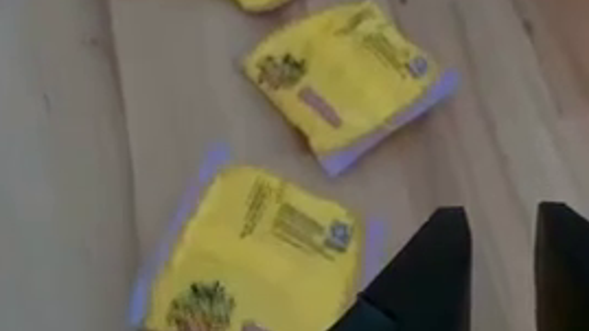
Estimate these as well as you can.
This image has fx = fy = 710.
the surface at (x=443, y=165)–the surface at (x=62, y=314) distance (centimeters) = 17.0
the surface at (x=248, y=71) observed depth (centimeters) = 34.0
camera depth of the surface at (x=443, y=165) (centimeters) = 32.9
